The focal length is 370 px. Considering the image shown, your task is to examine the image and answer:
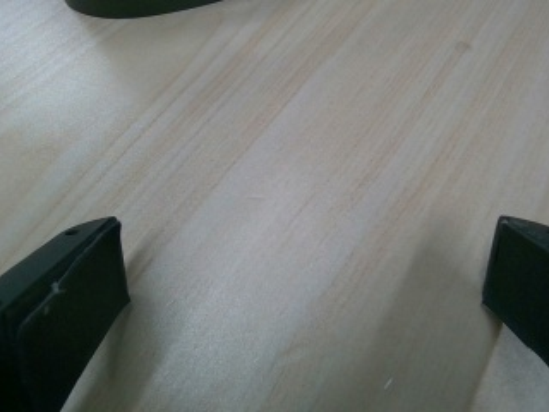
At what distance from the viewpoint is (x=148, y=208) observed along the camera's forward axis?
111 millimetres

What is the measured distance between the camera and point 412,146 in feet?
0.40

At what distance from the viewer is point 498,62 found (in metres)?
0.14

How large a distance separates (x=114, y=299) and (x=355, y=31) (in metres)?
0.13

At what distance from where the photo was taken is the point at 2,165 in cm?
11.6

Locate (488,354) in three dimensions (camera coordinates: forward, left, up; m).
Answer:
(0.095, -0.054, -0.038)

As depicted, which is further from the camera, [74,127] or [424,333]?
[74,127]

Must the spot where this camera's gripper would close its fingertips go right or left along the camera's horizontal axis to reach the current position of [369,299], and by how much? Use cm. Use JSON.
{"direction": "right", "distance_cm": 1.8}

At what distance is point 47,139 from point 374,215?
0.354 feet

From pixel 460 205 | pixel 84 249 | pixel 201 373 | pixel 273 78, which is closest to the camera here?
pixel 84 249

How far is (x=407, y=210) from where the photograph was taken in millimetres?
112

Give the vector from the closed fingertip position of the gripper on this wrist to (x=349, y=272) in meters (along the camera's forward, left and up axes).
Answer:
(-0.010, -0.013, -0.011)

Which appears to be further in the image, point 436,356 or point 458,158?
point 458,158

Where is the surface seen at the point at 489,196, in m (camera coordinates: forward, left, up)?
(0.114, -0.066, 0.003)

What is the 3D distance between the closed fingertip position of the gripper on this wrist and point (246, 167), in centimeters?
2.6

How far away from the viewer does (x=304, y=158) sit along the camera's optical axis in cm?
11.9

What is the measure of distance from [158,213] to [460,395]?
9.3 centimetres

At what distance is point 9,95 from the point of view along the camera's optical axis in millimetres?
128

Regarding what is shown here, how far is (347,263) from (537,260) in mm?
44

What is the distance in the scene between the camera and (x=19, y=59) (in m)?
0.14

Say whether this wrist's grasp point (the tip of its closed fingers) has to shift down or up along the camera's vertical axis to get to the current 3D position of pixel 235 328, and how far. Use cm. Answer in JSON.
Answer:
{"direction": "down", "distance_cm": 2.4}

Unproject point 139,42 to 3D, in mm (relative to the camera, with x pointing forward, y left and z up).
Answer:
(141, 51, 63)

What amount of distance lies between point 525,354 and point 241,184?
8.8cm

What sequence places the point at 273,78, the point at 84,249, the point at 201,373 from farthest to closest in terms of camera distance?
the point at 273,78, the point at 201,373, the point at 84,249

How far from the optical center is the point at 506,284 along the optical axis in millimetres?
81

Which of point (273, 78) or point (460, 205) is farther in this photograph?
point (273, 78)

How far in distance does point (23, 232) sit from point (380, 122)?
0.12m
